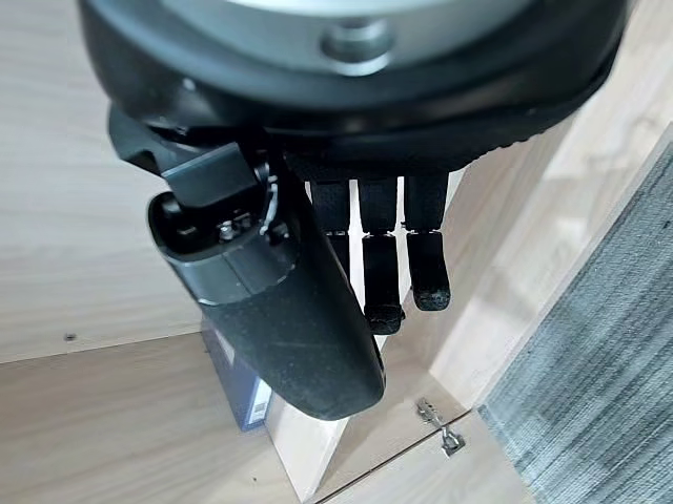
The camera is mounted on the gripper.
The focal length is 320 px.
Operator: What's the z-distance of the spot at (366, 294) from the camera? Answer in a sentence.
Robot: The spot at (366, 294) sits about 144 mm away.
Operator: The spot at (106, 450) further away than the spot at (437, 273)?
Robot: yep
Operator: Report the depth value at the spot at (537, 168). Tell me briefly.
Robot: Estimated at 504 mm.
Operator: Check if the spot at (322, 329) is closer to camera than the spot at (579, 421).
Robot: yep
